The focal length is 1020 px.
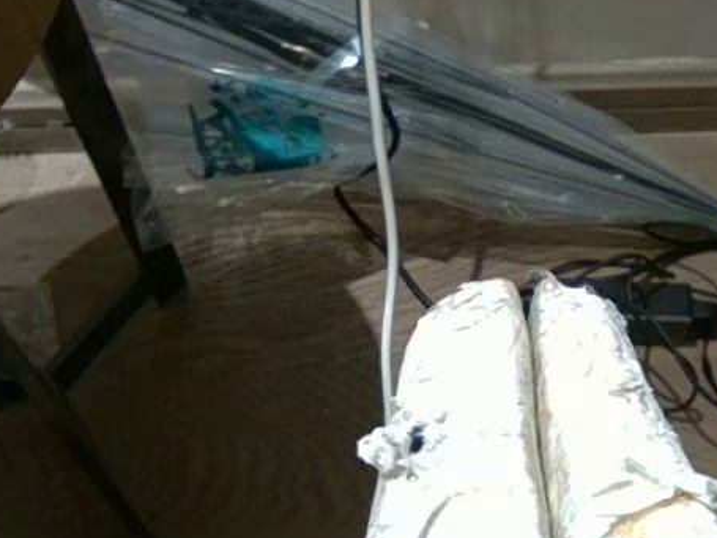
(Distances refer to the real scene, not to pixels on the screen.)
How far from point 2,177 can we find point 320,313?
1.104ft

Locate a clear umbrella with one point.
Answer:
[401, 117]

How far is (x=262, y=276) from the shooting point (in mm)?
919

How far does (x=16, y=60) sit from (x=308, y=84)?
37.7cm

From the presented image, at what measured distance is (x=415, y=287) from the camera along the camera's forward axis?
0.888 m

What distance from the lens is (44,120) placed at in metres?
0.964

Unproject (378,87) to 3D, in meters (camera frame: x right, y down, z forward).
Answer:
(0.014, -0.122, 0.711)

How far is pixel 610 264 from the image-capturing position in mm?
863

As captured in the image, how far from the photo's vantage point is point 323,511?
2.570ft

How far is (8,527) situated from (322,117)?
0.393 metres

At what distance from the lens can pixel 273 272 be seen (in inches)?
36.35

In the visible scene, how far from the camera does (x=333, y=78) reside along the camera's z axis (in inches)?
29.29

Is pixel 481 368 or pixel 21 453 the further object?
pixel 21 453

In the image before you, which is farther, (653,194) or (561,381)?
(653,194)

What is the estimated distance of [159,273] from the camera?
0.870 m

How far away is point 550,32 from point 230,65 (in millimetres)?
245

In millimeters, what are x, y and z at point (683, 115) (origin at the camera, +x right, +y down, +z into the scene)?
(271, -127, 845)

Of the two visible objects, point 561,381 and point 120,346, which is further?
point 120,346
